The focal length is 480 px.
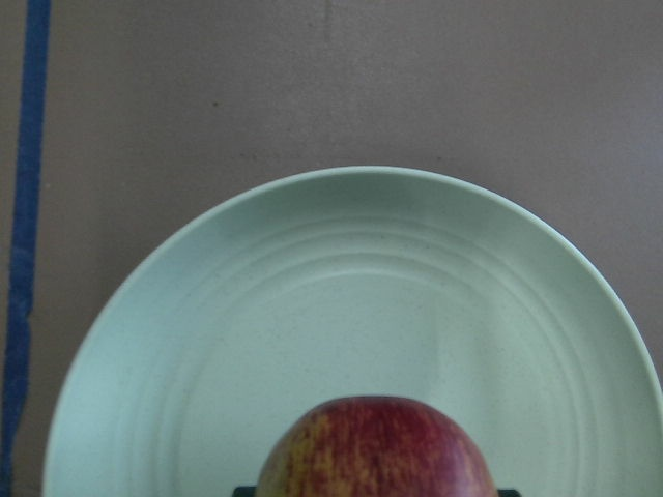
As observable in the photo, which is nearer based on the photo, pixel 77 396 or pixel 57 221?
pixel 77 396

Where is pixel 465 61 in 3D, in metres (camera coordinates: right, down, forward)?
(0.060, -0.084, 0.218)

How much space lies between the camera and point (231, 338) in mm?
194

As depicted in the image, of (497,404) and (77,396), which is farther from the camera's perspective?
(497,404)

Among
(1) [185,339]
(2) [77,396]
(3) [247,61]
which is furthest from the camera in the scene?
(3) [247,61]

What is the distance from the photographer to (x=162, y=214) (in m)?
0.20

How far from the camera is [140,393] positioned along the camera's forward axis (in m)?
0.18

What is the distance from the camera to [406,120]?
0.21 meters

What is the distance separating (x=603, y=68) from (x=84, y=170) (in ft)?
0.78

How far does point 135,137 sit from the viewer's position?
0.20m

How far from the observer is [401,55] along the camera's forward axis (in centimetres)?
21.6

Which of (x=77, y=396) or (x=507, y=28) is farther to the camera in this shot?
(x=507, y=28)

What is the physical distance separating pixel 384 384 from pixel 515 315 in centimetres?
6.2

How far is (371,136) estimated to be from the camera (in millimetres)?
212

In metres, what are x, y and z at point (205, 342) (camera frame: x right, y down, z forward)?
(-0.051, 0.038, 0.192)

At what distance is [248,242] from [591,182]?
156 mm

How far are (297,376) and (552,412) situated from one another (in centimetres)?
10.7

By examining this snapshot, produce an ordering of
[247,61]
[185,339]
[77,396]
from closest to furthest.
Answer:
[77,396]
[185,339]
[247,61]

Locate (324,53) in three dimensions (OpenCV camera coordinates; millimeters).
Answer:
(-4, -86, 214)

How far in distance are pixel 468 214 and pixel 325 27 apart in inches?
4.17

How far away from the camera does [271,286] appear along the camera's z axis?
0.20 metres

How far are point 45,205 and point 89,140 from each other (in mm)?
33

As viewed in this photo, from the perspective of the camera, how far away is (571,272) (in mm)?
187
